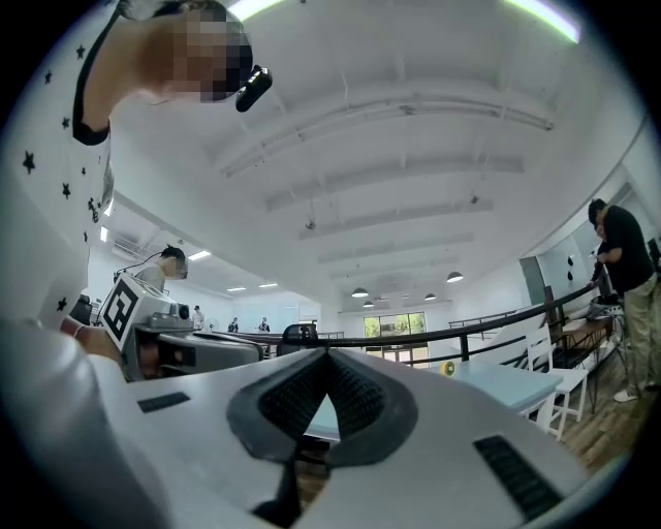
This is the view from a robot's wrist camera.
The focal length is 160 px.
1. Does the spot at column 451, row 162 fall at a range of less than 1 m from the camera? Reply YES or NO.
NO.
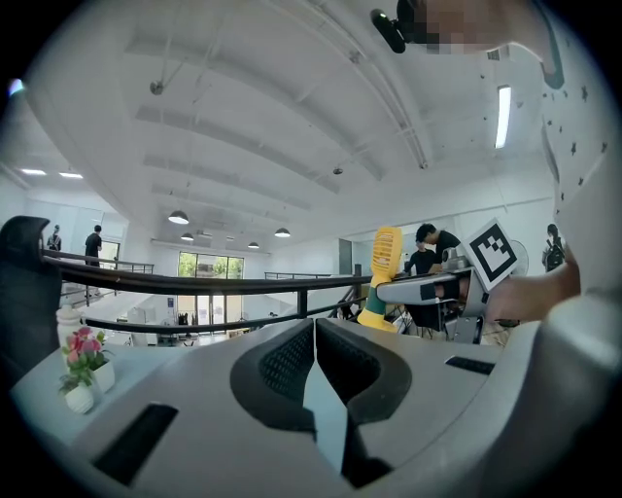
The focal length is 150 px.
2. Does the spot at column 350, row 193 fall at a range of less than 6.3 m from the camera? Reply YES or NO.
YES.
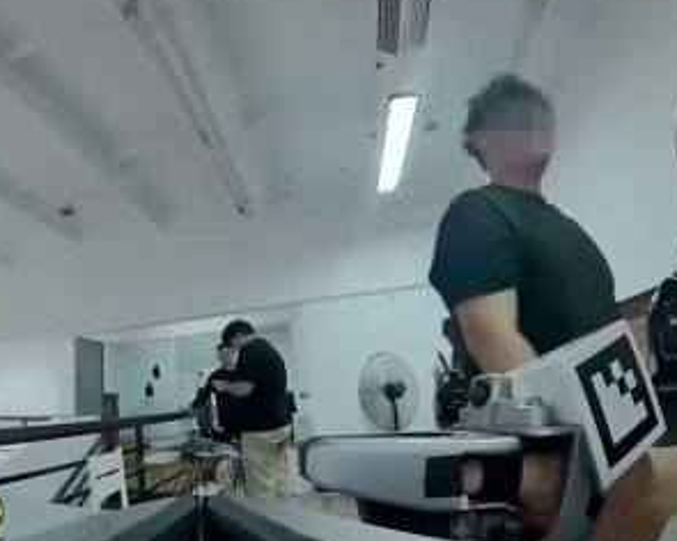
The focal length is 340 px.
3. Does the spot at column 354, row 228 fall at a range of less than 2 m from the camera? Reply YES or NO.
NO.
